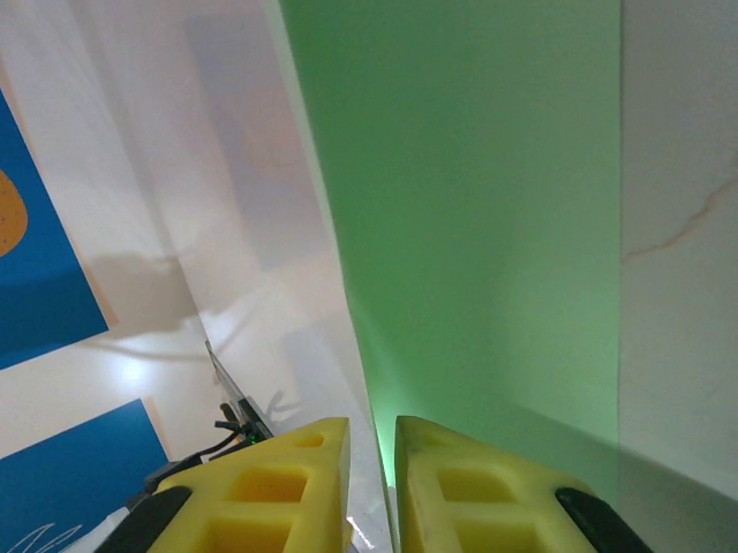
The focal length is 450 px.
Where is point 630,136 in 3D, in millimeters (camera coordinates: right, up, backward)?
(37, 20, -63)

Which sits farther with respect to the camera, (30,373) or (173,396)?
(173,396)

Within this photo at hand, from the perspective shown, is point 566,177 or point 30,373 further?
point 30,373

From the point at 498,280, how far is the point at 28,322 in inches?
29.12

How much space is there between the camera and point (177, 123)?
339 millimetres

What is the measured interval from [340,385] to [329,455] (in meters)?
0.149

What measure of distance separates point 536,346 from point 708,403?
0.103 ft

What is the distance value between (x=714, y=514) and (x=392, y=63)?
0.104 metres

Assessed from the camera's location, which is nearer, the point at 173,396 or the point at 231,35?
the point at 231,35

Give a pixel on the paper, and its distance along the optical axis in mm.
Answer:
[484,207], 92 mm

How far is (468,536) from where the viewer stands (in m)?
0.059

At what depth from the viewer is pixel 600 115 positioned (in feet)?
0.217

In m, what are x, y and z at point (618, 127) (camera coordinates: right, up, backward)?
(0.036, 0.021, -0.065)

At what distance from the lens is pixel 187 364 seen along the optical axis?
755 mm

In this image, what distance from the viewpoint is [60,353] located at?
25.86 inches

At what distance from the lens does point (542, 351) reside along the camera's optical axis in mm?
93

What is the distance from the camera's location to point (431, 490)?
0.208 feet

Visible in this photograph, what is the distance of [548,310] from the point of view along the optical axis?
88 millimetres
